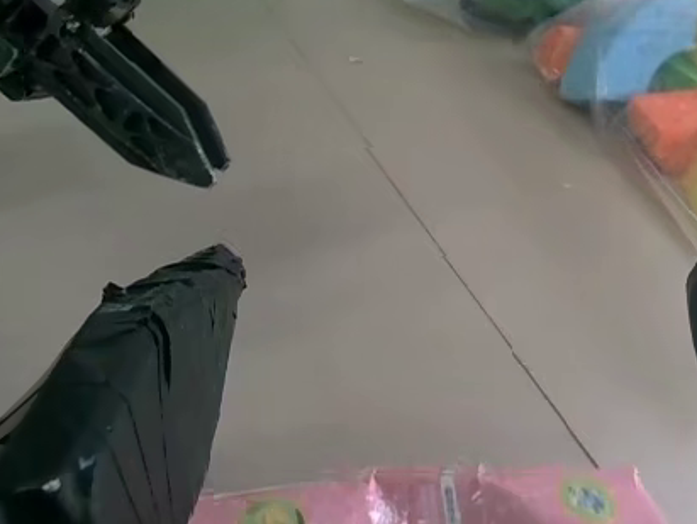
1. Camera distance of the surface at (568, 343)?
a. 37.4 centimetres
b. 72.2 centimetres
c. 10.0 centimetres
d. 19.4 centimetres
a. 37.4 centimetres
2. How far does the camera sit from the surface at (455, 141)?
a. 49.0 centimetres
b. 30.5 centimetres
a. 49.0 centimetres
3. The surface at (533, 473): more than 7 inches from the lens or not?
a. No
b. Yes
b. Yes
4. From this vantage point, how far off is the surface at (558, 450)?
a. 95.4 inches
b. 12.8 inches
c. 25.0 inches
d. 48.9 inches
b. 12.8 inches
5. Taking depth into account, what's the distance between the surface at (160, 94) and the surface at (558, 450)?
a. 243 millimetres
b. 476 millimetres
a. 243 millimetres
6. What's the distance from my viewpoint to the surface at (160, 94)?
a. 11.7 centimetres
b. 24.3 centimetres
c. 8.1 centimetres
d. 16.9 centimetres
b. 24.3 centimetres
